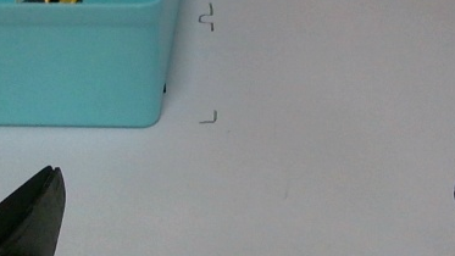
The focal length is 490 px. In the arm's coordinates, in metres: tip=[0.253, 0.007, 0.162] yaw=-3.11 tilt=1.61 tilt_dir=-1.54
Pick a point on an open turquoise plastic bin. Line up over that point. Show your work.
Open turquoise plastic bin: at (3, 62)
Going straight down, the gripper lands: below the image
Error right in the image ≈ -0.148 m
Error up in the image ≈ 0.220 m
Image right, in the arm's axes = (cos(yaw), sin(yaw)) = (cos(-3.11), sin(-3.11)) = (-1.000, -0.032)
Image up, in the arm's axes = (-sin(yaw), cos(yaw)) = (0.032, -1.000)
Move = error right × image right + error up × image up = -0.148 × (-1.000, -0.032) + 0.220 × (0.032, -1.000) = (0.155, -0.215) m
New position = tip + move = (0.253, 0.007) + (0.155, -0.215) = (0.408, -0.208) m
Distance to move = √(0.155² + (-0.215)²) = 0.265 m
Lined up already (within 0.02 m)? 0.265 ≥ 0.02, so no
